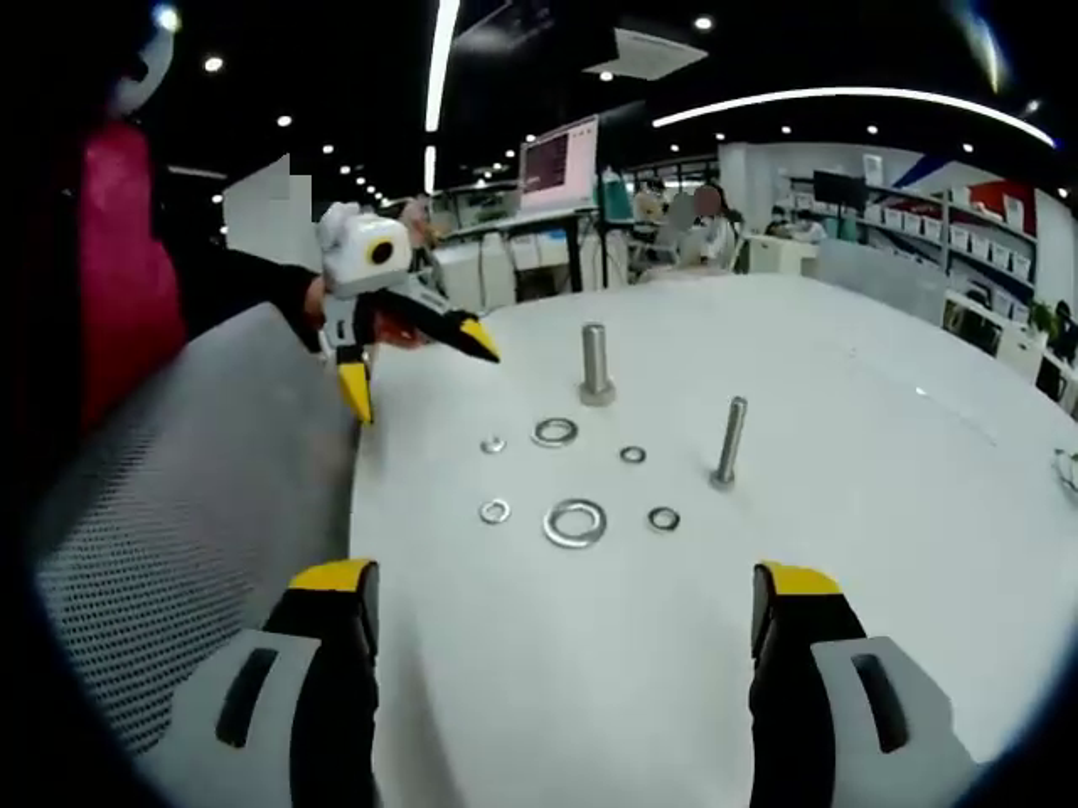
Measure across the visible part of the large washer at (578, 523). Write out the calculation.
True size ≈ 3.7 cm
Opposite edges: (543, 523), (607, 523)
Apparent size = 607 - 543 = 64 px
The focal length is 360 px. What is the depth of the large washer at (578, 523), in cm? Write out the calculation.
Depth = focal length · true size / apparent size = 360 · 3.7 / 64 = 20.8 cm
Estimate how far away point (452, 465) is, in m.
0.256
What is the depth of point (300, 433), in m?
0.227
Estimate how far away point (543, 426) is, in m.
0.290
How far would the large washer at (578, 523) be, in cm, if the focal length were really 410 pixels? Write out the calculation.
Depth = focal length · true size / apparent size = 410 · 3.7 / 64 = 23.7 cm
